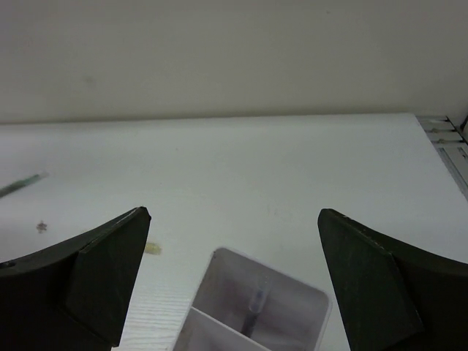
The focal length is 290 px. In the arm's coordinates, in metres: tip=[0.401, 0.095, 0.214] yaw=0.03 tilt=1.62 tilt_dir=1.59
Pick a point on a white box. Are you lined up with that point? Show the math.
White box: at (300, 311)
Spot straight below the gripper: (248, 331)
Offset right in the image ≈ 0.045 m
Offset up in the image ≈ -0.008 m, ignoring height (the point only appears above the landing spot because of the viewpoint)
Image right, in the arm's axes = (cos(yaw), sin(yaw)) = (cos(0.03), sin(0.03)) = (1.000, 0.030)
Image up, in the arm's axes = (-sin(yaw), cos(yaw)) = (-0.030, 1.000)
Move = offset right × image right + offset up × image up = 0.045 × (1.000, 0.030) + (-0.008) × (-0.030, 1.000) = (0.045, -0.007) m
New position = tip + move = (0.401, 0.095) + (0.045, -0.007) = (0.446, 0.088) m
Length of the move = √(0.045² + (-0.007)²) = 0.046 m
Lined up (within 0.02 m)? 0.046 ≥ 0.02, so no
